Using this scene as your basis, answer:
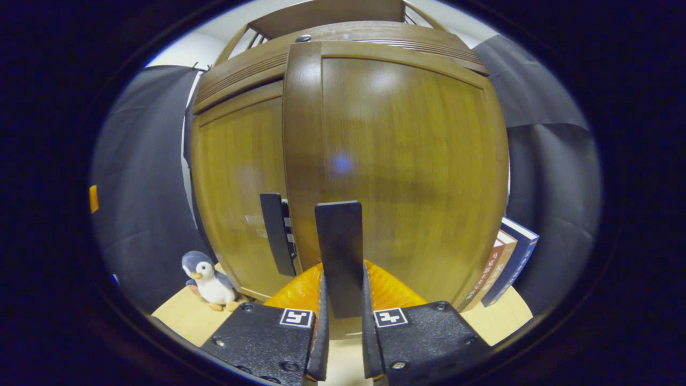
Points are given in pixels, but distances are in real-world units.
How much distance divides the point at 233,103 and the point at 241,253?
327 millimetres

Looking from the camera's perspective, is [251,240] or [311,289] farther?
[251,240]

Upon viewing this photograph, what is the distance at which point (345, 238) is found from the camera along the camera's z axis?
11.5cm

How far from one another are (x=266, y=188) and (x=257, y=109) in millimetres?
141

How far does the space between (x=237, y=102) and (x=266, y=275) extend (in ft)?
1.233

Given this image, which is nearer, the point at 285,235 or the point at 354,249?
the point at 354,249

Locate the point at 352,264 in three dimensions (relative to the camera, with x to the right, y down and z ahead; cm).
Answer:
(0.7, 5.6, 11.9)

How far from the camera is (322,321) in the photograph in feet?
0.210

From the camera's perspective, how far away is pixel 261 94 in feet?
0.645

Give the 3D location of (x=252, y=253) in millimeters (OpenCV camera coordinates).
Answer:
(-178, 124, 282)

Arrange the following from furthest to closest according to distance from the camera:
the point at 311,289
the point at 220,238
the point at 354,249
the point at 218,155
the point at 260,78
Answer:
the point at 220,238
the point at 218,155
the point at 260,78
the point at 354,249
the point at 311,289

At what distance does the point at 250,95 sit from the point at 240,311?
30.6 cm

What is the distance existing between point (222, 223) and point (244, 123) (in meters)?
0.216

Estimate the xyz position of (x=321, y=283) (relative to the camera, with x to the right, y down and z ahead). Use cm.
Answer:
(-1.6, 6.8, 10.5)

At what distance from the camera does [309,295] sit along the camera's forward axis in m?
0.091

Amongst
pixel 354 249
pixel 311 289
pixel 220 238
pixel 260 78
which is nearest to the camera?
pixel 311 289

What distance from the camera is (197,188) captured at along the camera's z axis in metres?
0.258

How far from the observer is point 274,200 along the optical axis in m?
0.193

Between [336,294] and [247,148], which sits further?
[247,148]

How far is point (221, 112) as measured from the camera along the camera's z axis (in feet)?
0.698

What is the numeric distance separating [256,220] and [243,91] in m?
0.253

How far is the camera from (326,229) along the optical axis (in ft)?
0.368

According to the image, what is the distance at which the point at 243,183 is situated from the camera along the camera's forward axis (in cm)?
24.0
